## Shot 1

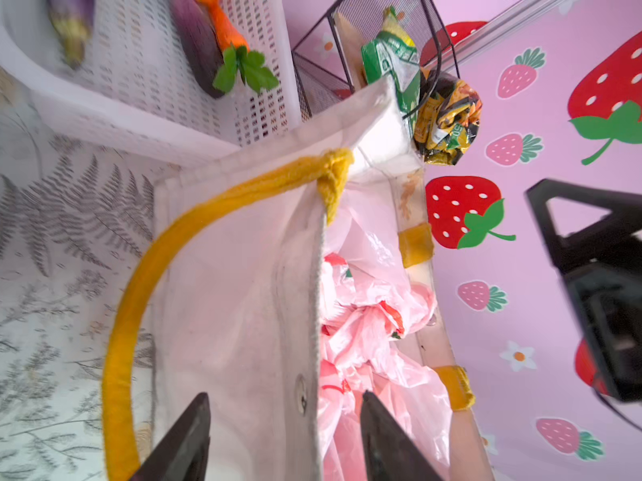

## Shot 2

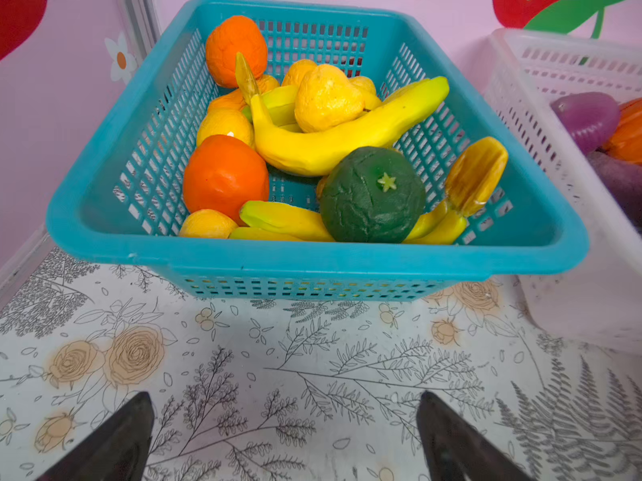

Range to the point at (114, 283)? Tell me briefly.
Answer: 199 mm from the camera.
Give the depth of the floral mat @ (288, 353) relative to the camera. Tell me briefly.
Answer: Maybe 193 mm.
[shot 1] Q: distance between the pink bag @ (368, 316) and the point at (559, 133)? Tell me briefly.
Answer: Straight line: 656 mm.
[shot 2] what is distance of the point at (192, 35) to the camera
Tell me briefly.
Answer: The depth is 276 mm.
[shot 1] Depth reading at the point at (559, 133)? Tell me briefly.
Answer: Approximately 627 mm.
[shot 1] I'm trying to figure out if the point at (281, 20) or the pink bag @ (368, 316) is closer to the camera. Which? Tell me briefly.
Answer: I'd say the pink bag @ (368, 316).
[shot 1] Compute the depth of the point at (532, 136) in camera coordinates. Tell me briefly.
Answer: 650 mm from the camera.
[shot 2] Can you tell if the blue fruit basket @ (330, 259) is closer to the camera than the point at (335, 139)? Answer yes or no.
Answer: Yes
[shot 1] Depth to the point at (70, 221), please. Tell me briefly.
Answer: Roughly 204 mm.
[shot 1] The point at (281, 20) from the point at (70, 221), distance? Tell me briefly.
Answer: Roughly 331 mm in a straight line.
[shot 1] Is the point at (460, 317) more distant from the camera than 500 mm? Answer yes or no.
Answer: Yes
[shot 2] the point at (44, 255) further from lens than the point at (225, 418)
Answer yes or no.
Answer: Yes
